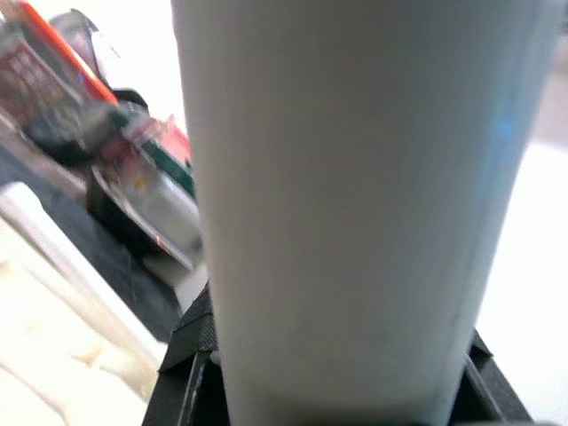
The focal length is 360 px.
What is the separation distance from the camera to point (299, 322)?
51mm

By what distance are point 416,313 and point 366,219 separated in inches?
0.64

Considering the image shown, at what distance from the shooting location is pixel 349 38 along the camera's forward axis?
37 millimetres

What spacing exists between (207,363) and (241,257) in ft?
0.091

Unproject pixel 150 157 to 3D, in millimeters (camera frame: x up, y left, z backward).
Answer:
(164, 409, -1075)

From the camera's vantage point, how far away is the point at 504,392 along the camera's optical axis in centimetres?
6.1

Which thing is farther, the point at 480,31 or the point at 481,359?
the point at 481,359

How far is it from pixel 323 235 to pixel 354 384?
2.5 cm

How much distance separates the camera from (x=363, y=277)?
47 mm

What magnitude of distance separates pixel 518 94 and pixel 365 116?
18 millimetres

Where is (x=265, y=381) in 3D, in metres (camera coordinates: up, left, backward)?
(-0.027, 0.004, -0.058)

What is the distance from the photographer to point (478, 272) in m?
0.050

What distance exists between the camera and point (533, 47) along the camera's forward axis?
0.039 metres

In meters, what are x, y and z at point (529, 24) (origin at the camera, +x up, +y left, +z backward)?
(0.019, -0.025, -0.037)

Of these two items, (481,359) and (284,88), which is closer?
(284,88)

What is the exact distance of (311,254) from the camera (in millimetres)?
47

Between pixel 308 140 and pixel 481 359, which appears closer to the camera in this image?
pixel 308 140

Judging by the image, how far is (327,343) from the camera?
0.169 feet

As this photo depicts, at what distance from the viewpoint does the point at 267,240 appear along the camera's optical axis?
0.048m
